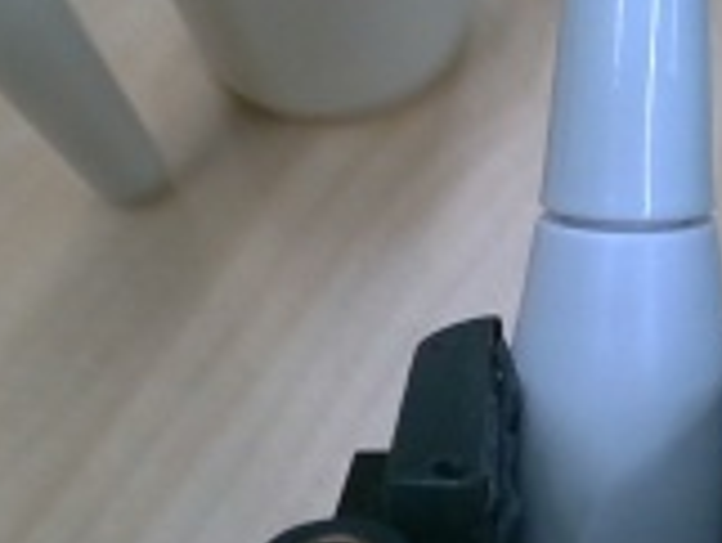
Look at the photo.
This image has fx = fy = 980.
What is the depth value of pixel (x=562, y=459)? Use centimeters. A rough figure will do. 9 cm
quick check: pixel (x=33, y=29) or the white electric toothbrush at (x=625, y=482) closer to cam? The white electric toothbrush at (x=625, y=482)
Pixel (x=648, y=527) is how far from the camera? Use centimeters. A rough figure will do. 9 cm
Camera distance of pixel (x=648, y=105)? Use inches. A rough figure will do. 3 in
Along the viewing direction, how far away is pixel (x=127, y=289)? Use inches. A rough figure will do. 9 in
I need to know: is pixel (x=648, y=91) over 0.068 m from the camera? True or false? True
